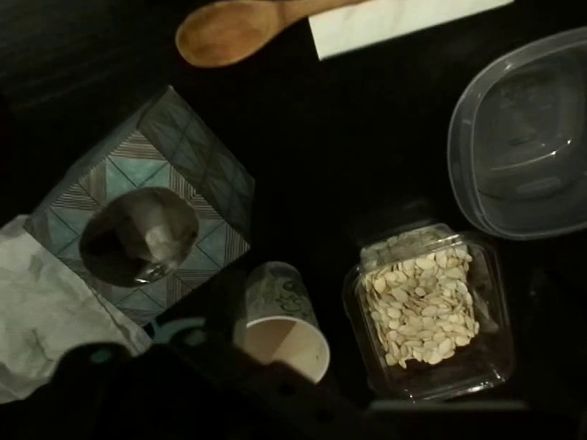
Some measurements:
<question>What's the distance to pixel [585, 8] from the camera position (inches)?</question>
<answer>17.4 in</answer>
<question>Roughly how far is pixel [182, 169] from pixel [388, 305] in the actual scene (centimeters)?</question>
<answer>26.0 cm</answer>
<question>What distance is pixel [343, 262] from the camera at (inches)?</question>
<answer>20.9 in</answer>
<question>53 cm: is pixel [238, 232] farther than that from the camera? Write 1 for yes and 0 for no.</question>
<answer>0</answer>
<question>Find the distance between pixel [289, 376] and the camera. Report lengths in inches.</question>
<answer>3.7 in</answer>
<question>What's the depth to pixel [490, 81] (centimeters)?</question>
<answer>37.9 cm</answer>
